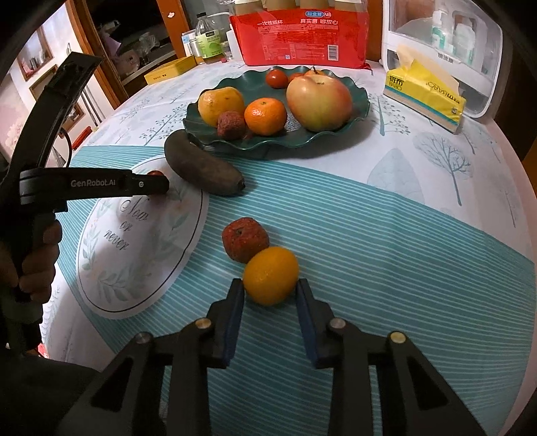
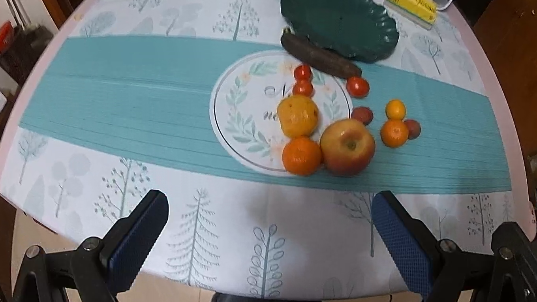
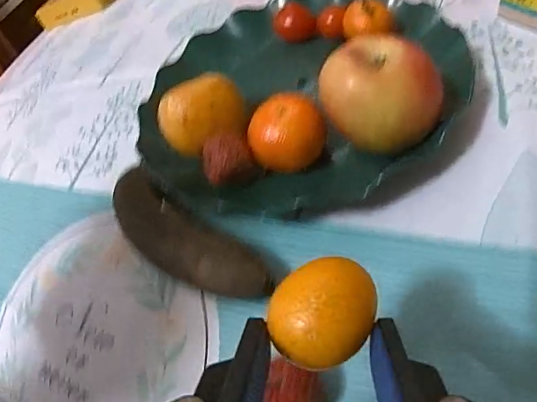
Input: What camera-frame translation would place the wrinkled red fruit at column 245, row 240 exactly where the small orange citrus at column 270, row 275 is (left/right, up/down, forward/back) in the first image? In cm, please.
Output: 2 cm to the right, then 2 cm down, then 2 cm back
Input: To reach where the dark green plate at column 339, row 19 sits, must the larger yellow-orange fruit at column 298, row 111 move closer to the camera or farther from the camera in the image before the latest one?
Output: farther
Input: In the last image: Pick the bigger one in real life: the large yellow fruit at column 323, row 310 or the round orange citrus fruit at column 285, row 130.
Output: the round orange citrus fruit
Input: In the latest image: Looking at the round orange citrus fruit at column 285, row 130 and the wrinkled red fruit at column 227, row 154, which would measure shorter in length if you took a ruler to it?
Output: the wrinkled red fruit
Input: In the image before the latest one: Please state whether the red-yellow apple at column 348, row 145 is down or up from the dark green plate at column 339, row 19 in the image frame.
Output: down
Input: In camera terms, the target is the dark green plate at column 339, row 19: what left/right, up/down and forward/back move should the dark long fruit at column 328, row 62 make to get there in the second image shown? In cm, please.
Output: 5 cm to the right, then 11 cm up, then 9 cm forward
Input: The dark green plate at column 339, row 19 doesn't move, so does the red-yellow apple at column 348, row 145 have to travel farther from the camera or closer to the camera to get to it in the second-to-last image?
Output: farther
